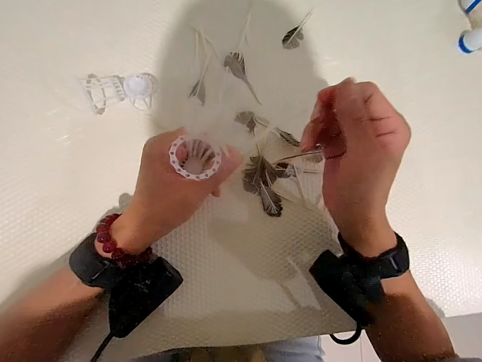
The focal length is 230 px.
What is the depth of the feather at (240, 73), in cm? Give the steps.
Edges: (223, 62), (260, 103)
Physical size ≈ 6.6 cm
Size in the image = √((260 − 223)² + (103 − 62)²) = 55 px
Distance from the camera = focal length × physical size ÷ size in the image = 230 × 6.6 ÷ 55 = 27.6 cm
